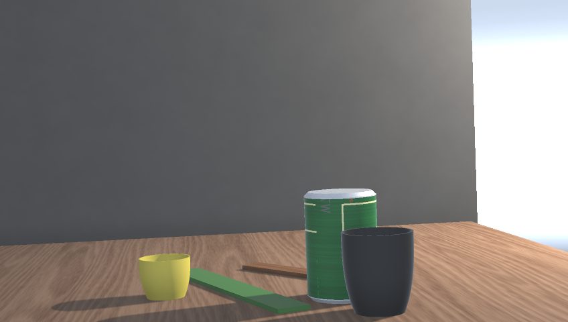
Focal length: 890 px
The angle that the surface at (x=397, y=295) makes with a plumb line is 13°.
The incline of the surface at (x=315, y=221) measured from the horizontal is 90°.
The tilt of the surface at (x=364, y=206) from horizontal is 90°.
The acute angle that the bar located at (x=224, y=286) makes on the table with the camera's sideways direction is 63°.
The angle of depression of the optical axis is 2°.
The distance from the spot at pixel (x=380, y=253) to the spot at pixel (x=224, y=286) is 9.4 in.
